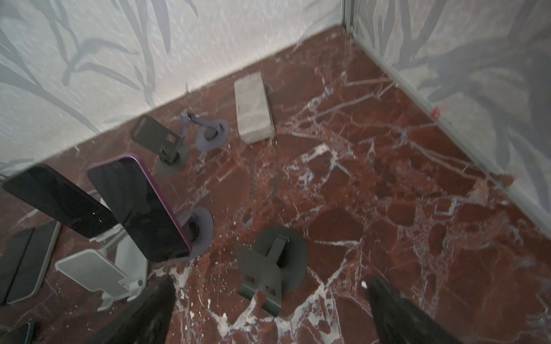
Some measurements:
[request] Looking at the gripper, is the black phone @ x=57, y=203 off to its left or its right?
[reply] left
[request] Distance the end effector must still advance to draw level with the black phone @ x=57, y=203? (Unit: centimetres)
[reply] 19.9
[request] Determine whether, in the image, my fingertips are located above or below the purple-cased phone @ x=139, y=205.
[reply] below
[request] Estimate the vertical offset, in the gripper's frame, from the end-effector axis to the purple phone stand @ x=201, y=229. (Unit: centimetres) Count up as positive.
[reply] -14.0
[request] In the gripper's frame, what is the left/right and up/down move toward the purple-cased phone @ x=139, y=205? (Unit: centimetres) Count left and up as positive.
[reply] [16.2, -5.2]
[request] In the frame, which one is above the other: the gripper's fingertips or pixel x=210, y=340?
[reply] the gripper's fingertips
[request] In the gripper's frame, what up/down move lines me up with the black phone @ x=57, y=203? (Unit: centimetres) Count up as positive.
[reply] -9.5
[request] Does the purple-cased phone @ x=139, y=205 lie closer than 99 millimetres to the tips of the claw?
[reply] no
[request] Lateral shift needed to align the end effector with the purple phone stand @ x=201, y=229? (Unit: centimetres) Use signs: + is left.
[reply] 11.9
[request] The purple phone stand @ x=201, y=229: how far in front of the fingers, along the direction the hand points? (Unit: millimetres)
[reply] 194
